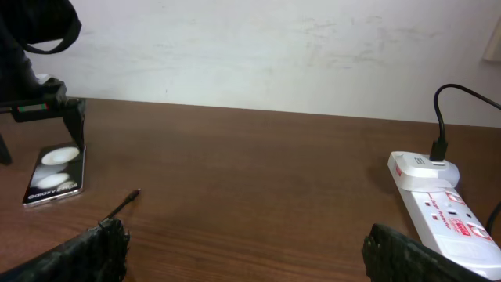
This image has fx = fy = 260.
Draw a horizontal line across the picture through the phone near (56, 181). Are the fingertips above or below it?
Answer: Below
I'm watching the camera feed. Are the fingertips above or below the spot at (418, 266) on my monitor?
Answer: Above
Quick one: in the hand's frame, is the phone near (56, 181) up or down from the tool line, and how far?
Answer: Down 5.8 inches
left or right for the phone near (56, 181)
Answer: Left
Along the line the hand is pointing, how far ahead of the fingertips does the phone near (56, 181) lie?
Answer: 9.8 inches
